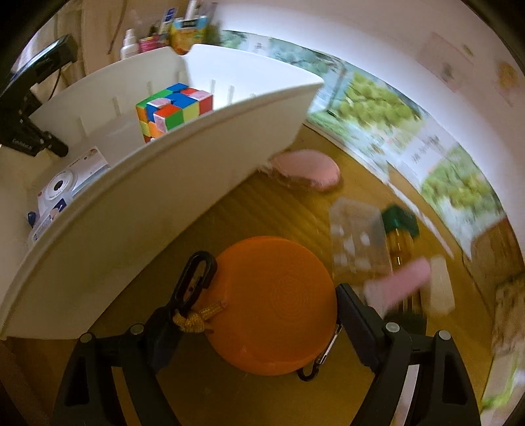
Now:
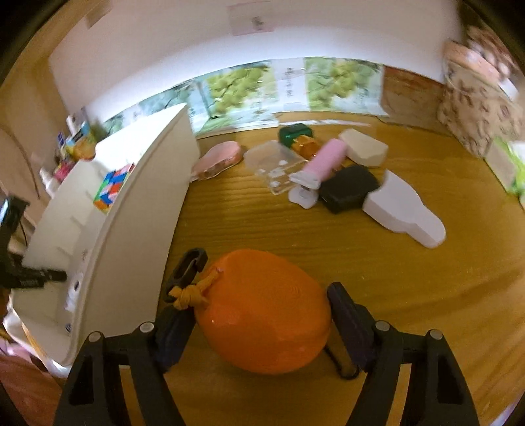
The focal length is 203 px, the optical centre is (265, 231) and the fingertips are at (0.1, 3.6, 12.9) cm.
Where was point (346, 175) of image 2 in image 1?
[407, 320]
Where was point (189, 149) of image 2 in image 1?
[286, 133]
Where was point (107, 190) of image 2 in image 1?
[159, 104]
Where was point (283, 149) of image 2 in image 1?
[378, 224]
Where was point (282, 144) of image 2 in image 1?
[383, 220]
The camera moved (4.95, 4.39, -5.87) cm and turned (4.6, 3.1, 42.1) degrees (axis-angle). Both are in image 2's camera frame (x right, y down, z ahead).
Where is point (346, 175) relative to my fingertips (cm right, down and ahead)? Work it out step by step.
In image 1: (407, 320)
Lens distortion: too large to triangulate
Depth by eye ≈ 18.4 cm
Right of the camera ≈ 7.9 cm
Down from the camera ≈ -5.6 cm
From the fingertips = (right, down, depth) - fingertips = (7.9, -5.6, 18.4) - (0.1, 3.6, 12.9) = (7.8, -9.2, 5.5) cm
Would closing now pinch that exact spot? no
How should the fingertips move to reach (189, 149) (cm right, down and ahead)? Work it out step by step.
In image 1: (286, 133)
Lens distortion: too large to triangulate
Depth by eye ≈ 24.2 cm
Right of the camera ≈ -10.2 cm
Down from the camera ≈ -11.0 cm
From the fingertips = (right, down, depth) - fingertips = (-10.2, -11.0, 24.2) - (0.1, 3.6, 12.9) = (-10.3, -14.6, 11.3) cm
Would closing now pinch that exact spot? no
